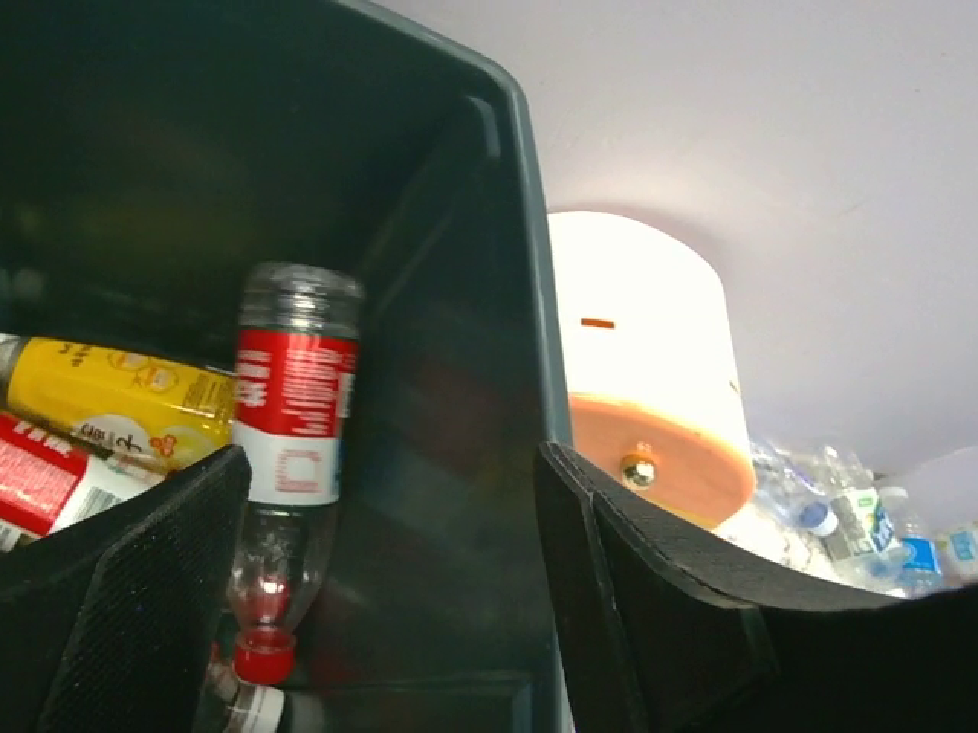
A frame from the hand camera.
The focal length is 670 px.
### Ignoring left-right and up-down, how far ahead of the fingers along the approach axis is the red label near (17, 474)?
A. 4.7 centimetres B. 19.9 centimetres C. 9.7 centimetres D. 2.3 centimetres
C.

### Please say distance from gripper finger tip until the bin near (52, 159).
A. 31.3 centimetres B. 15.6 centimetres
A.

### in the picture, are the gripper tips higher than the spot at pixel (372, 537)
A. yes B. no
A.

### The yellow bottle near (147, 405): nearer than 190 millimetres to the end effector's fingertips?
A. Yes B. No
B.

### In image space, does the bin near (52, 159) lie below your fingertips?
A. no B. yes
A.

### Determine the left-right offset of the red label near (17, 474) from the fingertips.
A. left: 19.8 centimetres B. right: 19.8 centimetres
A.

